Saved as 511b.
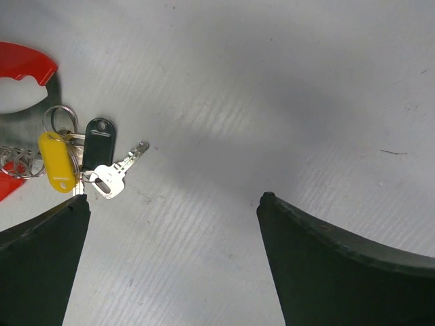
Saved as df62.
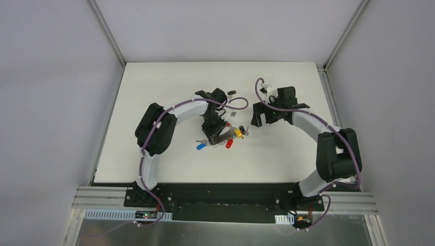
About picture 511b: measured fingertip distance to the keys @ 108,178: 0.089 m.
